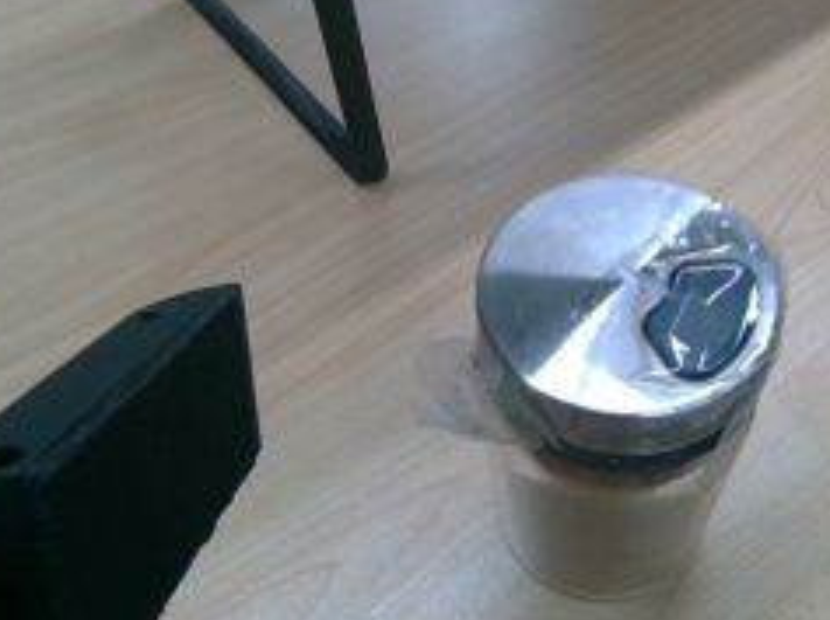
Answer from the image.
### I'm about to grab the shiny metal lid near (653, 394). How wide is it? A rough figure will do.
That'd be about 7 centimeters.

### Give me the range from the camera to the shiny metal lid near (653, 394). A rough figure will do.
It's about 16 centimeters away.

